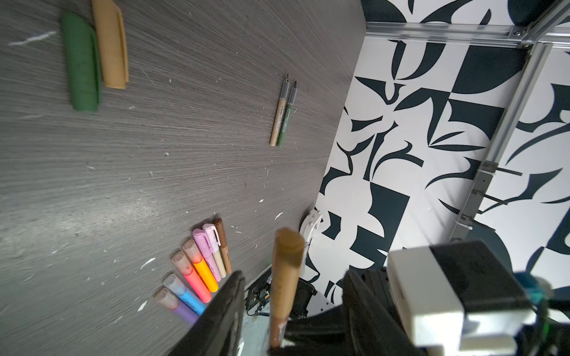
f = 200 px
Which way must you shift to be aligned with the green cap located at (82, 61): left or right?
left
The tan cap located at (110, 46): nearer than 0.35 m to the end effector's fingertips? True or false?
true
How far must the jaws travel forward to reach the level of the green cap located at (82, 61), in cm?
~9.3 cm
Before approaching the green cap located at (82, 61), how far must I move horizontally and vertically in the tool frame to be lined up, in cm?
left 14.2 cm, up 8.9 cm
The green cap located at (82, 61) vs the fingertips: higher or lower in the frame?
higher
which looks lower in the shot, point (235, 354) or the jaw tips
point (235, 354)
